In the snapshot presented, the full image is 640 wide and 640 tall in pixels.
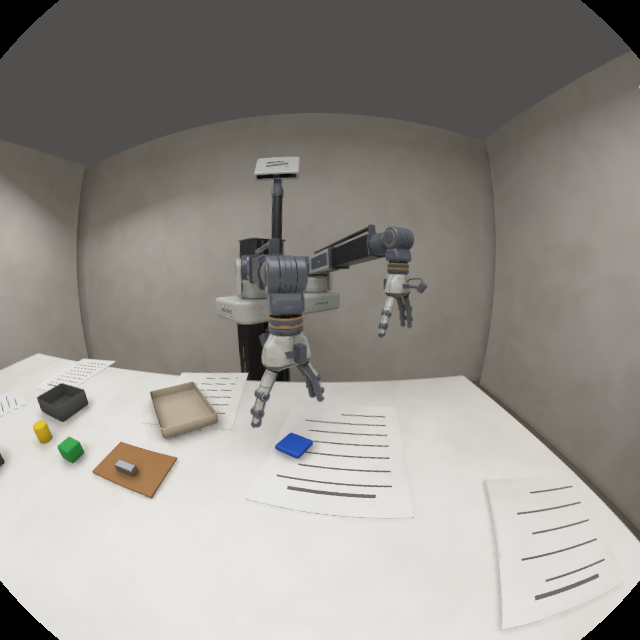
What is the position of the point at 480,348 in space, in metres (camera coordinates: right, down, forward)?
(1.663, 0.295, 2.199)

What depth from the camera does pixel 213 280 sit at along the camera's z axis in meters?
2.040

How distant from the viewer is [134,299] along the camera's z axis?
2.060 metres

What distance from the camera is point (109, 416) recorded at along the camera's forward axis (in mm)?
481

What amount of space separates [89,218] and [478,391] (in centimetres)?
371.2

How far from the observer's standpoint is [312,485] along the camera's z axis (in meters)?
0.373

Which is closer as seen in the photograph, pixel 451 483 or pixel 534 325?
pixel 451 483

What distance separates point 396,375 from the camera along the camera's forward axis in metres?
2.238

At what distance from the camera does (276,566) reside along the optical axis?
211 mm

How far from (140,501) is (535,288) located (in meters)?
2.383

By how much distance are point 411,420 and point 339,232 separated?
1.713 metres

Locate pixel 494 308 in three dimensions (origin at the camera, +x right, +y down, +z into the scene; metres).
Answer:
(1.687, -0.111, 1.996)

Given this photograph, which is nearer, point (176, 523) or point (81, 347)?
point (176, 523)

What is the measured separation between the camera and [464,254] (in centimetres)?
200.5

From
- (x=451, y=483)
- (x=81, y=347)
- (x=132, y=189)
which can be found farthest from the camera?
(x=81, y=347)

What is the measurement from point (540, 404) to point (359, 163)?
8.118 feet

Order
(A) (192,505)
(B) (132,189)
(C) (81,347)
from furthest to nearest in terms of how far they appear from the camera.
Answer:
1. (C) (81,347)
2. (B) (132,189)
3. (A) (192,505)

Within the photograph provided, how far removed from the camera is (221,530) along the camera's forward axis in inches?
10.22

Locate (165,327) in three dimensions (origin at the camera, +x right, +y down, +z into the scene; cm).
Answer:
(-152.0, 7.4, 212.3)

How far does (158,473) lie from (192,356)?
6.778ft

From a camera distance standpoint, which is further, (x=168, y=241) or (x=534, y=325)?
(x=168, y=241)

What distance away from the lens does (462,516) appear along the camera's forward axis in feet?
0.873

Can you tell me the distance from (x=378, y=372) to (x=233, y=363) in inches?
53.18
